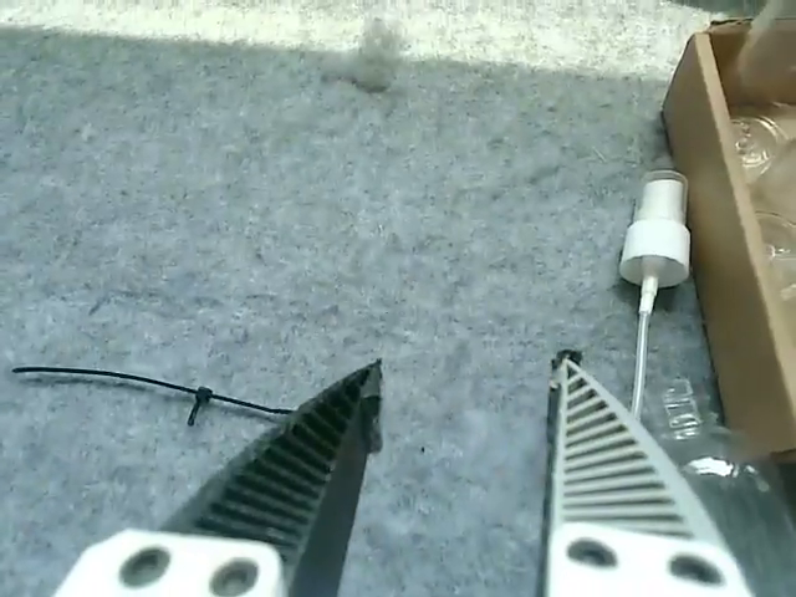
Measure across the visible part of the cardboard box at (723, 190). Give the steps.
Physical span ≈ 14.9 cm
Opposite edges: (703, 32), (757, 449)
Span in pixels = √((757 − 703)² + (449 − 32)²) = 420 px
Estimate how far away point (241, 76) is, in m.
0.268
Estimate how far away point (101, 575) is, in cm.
7.2
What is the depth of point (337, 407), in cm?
11.9
